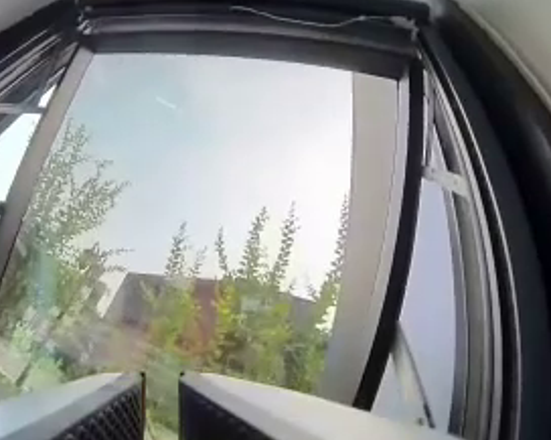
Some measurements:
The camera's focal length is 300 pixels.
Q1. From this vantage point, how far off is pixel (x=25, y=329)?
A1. 16.4 inches

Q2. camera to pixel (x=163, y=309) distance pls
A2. 17.6 inches

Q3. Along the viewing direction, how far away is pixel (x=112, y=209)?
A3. 18.8 inches

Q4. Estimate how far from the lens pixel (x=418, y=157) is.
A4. 18.0 inches

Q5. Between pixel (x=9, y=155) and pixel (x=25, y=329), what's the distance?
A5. 13.7 inches

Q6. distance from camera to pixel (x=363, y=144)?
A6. 20.6 inches

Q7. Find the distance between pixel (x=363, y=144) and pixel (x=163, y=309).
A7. 16.4 inches

